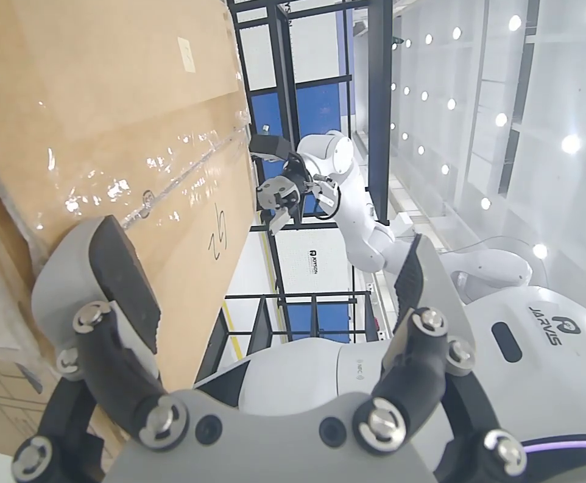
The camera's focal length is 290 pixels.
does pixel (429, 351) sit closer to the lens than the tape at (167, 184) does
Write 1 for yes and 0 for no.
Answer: 1
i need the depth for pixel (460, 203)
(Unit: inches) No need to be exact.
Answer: 192 in.
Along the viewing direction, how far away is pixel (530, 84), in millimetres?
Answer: 3561 mm.
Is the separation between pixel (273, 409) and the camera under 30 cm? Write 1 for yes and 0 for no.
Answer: 0
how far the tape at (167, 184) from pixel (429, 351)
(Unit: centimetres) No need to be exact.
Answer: 15 cm.
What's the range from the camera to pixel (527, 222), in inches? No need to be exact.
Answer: 156 in.
